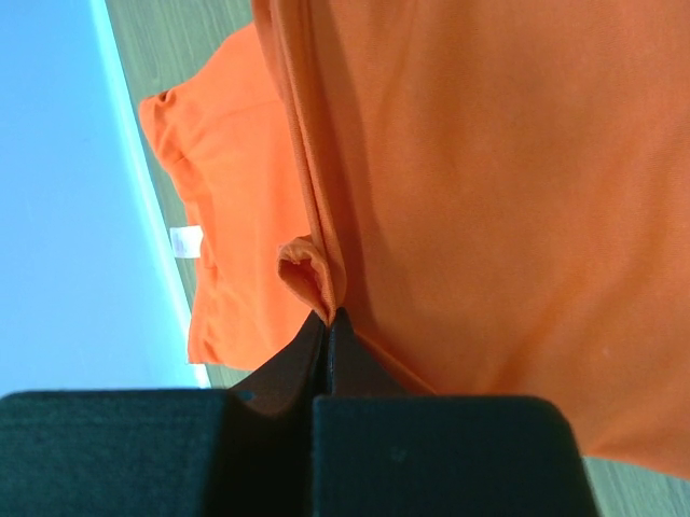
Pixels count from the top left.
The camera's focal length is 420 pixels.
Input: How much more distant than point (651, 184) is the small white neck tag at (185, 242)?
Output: 21.3 cm
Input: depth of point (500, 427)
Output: 3.2 cm
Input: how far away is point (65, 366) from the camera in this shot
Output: 36.0 cm
